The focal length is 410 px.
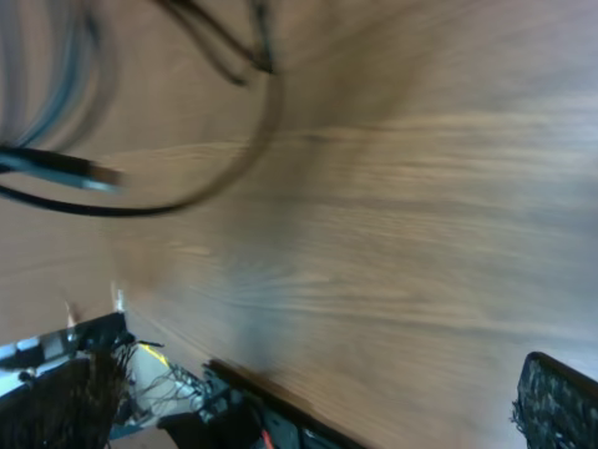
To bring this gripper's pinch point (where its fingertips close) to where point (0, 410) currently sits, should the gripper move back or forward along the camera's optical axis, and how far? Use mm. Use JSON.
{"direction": "back", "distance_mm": 23}

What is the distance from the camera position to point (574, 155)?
0.849 feet

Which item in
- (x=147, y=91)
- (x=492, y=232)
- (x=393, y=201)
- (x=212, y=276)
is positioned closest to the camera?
(x=492, y=232)

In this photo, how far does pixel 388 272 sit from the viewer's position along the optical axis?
394mm

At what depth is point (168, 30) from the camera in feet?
1.99

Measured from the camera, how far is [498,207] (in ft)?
0.99

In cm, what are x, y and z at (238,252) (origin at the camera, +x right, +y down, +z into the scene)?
(-8.4, 4.0, 58.1)

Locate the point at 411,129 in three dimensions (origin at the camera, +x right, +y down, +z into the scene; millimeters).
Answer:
(99, -83, 346)

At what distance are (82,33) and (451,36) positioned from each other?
0.83 m

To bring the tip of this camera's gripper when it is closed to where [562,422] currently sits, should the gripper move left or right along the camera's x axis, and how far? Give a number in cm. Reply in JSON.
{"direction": "right", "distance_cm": 4.6}

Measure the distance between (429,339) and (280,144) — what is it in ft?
0.88

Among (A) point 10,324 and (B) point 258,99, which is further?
(A) point 10,324

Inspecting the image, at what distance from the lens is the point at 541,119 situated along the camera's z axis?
270 mm

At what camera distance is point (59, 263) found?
0.92 m

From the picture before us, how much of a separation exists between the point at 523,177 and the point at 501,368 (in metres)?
0.16

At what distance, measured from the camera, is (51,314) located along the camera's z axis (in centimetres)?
92.0

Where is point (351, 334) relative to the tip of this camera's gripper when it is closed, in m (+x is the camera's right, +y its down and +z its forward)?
(0.054, 0.088, 0.353)

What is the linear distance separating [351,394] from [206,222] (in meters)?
0.33

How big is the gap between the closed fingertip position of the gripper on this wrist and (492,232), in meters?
0.26

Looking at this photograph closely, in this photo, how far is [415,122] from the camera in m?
0.34

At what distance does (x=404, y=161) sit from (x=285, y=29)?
7.97 inches

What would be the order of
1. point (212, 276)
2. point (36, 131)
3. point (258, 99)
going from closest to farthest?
point (258, 99)
point (212, 276)
point (36, 131)

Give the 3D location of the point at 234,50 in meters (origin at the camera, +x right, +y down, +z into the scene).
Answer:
(-0.078, -0.215, 0.503)

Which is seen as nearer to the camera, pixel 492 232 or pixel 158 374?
pixel 492 232

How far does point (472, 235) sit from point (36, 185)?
89.0 centimetres

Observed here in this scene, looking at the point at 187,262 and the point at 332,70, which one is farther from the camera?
the point at 187,262

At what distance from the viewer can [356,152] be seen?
0.39 meters
